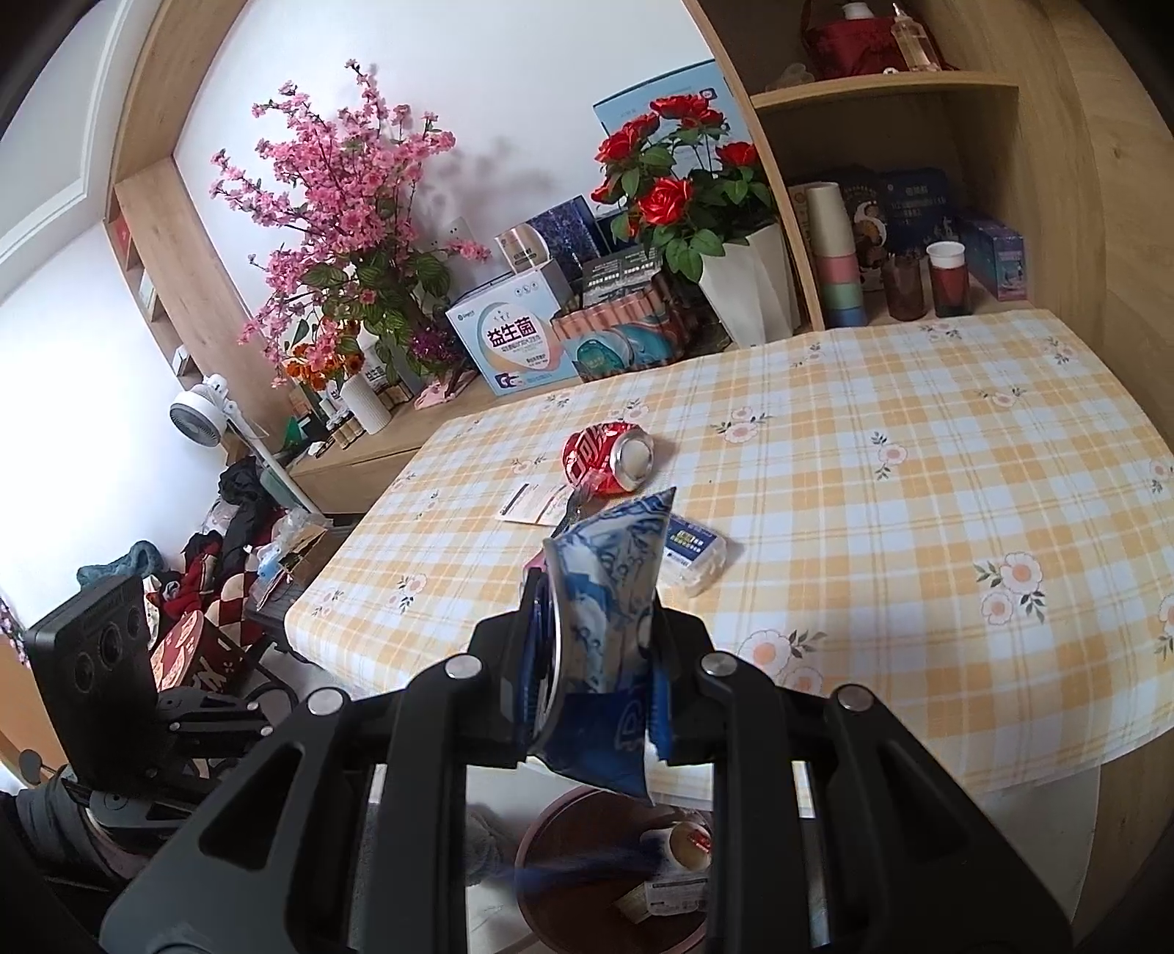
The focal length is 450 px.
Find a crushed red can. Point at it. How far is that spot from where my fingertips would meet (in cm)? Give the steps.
Where the fingertips would meet: pixel (592, 595), depth ≈ 12.9 cm
Crushed red can: pixel (613, 448), depth ≈ 48.0 cm
Ahead = object depth - fingertip depth = 48.0 - 12.9 = 35.1 cm
Right of the fingertips ≈ 2.6 cm
Down from the fingertips ≈ -5.9 cm
Straight-line distance = sqrt(ahead^2 + right^2 + down^2) = sqrt(35.1^2 + 2.6^2 + (-5.9)^2) = 35.7 cm
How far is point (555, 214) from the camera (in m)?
0.81
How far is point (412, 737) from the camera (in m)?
0.06
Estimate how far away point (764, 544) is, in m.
0.36
